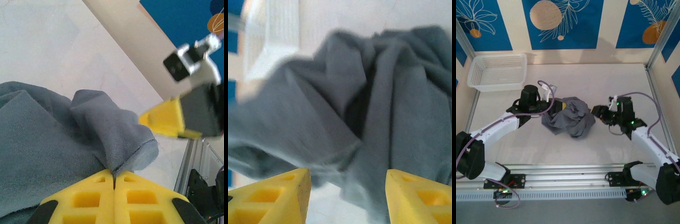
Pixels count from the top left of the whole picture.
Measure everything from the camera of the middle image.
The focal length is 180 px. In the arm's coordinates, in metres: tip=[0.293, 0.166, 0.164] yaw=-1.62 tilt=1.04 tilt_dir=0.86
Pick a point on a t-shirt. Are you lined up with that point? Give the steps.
T-shirt: pixel (398, 93)
Going straight down, the gripper lands at: (422, 162)
Gap right in the picture ≈ -0.017 m
Gap up in the picture ≈ 0.054 m
Picture right, in the arm's axes = (cos(yaw), sin(yaw)) = (cos(-1.62), sin(-1.62)) = (-0.049, -0.999)
Picture up, in the arm's axes = (-sin(yaw), cos(yaw)) = (0.999, -0.049)
Move = gap right × picture right + gap up × picture up = -0.017 × (-0.049, -0.999) + 0.054 × (0.999, -0.049) = (0.055, 0.014) m
Target = tip + move = (0.293, 0.166) + (0.055, 0.014) = (0.348, 0.180) m
Distance to move = √(0.055² + 0.014²) = 0.057 m
Lined up (within 0.02 m)? 0.057 ≥ 0.02, so no
